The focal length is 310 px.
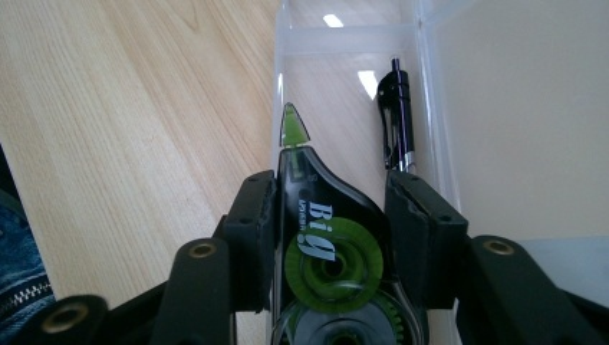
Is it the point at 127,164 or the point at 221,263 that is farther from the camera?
the point at 127,164

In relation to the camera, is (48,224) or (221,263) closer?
(221,263)

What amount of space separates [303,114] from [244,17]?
0.237 feet

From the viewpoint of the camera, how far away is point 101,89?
176 millimetres

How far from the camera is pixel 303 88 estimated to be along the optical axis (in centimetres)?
16.9

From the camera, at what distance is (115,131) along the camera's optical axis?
0.553 ft

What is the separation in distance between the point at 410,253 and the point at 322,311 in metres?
0.025

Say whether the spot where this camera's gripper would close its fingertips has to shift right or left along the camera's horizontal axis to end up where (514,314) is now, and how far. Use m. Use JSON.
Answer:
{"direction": "right", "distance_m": 0.024}

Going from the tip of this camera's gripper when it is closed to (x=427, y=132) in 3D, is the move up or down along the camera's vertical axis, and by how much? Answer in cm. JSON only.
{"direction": "up", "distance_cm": 2.7}

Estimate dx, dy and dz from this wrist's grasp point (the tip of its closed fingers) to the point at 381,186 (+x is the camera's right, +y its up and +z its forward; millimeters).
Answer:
(29, 0, 40)

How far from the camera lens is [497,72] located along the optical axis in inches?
6.51

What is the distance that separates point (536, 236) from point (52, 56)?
0.278m

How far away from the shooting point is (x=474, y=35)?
6.78 inches

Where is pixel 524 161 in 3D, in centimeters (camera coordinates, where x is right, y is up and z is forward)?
(10.8, 0.5, 15.2)

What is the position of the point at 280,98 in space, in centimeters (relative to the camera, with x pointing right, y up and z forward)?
(-1.2, 4.0, 16.8)

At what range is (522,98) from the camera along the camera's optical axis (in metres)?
0.161

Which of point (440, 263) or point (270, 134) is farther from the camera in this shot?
point (270, 134)

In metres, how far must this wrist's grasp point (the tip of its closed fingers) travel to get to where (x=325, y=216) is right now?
0.032

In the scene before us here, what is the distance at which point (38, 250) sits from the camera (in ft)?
0.516

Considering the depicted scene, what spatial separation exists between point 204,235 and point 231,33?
115 millimetres

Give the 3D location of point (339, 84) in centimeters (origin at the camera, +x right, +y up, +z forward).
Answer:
(1.9, 4.8, 16.9)

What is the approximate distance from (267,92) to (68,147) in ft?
0.367

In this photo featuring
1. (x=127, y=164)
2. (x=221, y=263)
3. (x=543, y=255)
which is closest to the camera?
(x=221, y=263)

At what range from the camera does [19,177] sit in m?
0.165

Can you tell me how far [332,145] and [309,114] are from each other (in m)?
0.021

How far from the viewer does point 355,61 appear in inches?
6.77

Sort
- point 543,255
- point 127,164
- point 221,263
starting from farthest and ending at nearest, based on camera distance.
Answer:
point 127,164 > point 543,255 > point 221,263
